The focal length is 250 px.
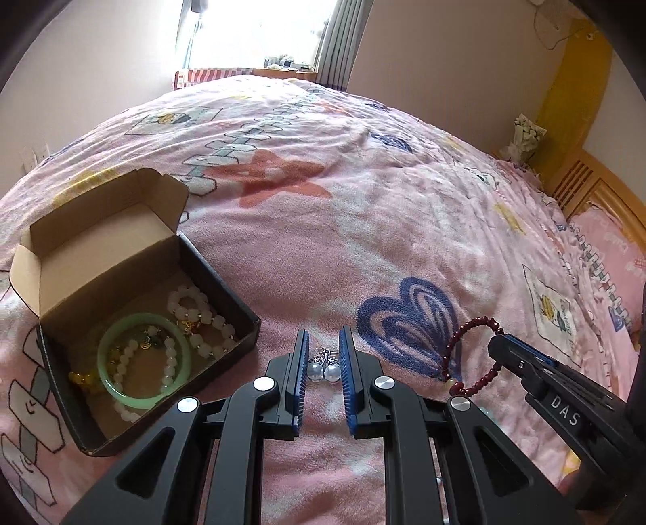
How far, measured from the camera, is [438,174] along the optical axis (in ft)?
1.69

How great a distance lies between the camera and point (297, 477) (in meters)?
0.12

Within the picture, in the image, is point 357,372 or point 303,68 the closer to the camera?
point 357,372

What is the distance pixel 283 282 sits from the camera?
0.21 meters

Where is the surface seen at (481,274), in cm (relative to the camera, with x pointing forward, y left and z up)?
(29.2, -22.0, 0.5)

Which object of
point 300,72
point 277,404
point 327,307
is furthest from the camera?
point 300,72

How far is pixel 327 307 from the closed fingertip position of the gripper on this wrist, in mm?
78

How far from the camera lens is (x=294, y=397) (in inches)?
2.89

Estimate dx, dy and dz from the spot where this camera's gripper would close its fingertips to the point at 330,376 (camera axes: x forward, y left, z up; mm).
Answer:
(-24, -4, -10)

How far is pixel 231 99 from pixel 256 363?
0.70 metres

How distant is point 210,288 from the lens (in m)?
0.17

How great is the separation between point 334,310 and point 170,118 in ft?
1.86

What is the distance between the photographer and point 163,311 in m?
0.16

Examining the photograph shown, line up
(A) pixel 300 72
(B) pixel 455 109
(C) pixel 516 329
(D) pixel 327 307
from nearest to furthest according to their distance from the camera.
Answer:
(D) pixel 327 307 → (C) pixel 516 329 → (B) pixel 455 109 → (A) pixel 300 72

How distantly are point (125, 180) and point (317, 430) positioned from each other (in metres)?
0.30

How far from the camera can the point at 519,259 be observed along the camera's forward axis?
0.37 m

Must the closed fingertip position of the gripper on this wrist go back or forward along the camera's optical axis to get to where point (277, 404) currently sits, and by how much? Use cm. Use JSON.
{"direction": "back", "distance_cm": 5.9}

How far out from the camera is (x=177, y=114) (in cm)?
41.7

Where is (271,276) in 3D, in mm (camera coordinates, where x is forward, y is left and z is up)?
(210, 43, 1)

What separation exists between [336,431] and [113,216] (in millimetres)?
280

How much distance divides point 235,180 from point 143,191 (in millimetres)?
120

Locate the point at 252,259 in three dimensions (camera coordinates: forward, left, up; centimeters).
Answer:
(21.6, 6.2, 1.7)

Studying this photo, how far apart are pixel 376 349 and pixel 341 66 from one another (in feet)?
7.98

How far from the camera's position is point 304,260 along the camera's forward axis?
0.751 ft

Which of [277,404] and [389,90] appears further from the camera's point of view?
[389,90]

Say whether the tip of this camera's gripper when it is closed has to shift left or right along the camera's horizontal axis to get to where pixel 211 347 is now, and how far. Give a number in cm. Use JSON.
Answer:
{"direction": "left", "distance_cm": 7.9}
